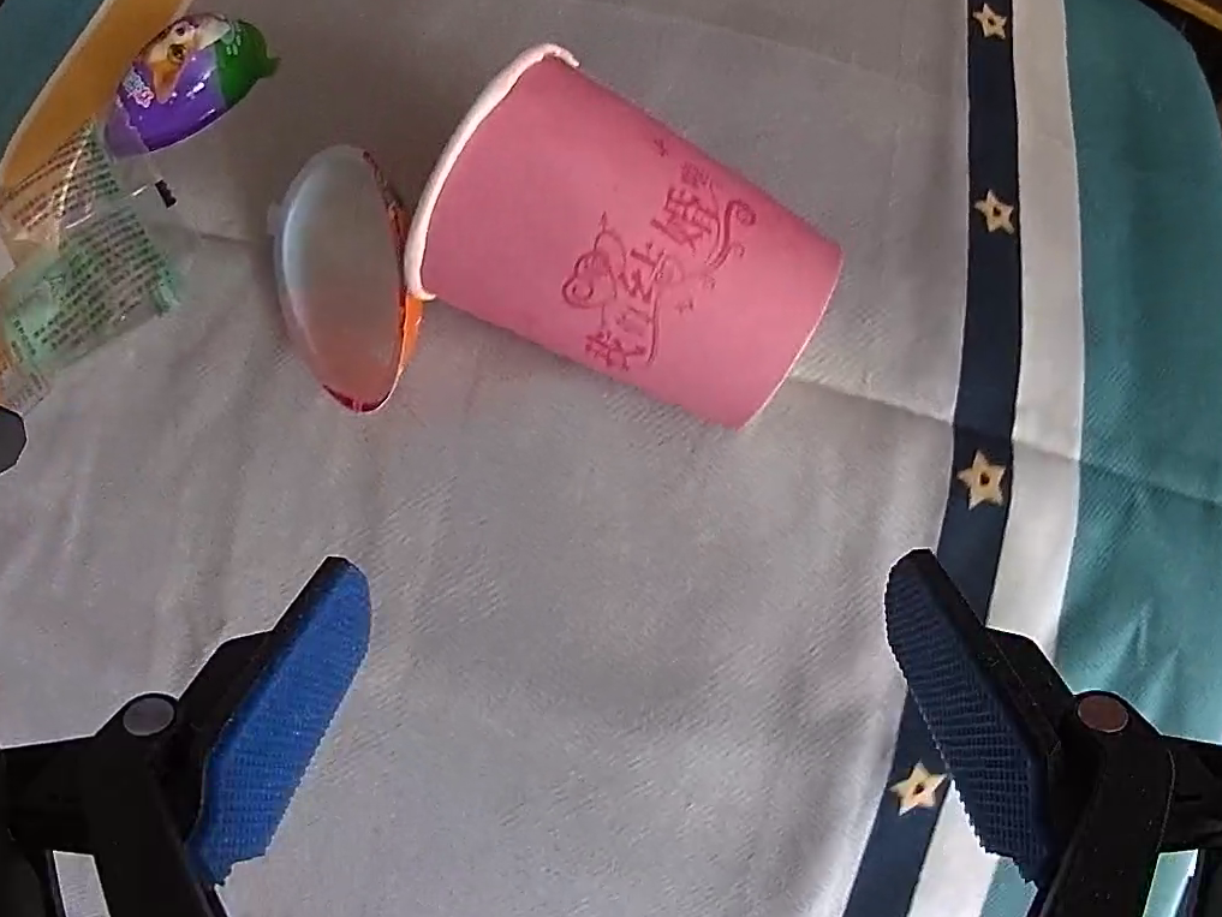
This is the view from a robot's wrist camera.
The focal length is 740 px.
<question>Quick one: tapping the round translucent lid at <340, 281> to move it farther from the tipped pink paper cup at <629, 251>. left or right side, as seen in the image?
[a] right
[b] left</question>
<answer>[a]</answer>
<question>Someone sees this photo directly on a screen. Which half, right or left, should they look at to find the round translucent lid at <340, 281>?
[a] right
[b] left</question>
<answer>[b]</answer>
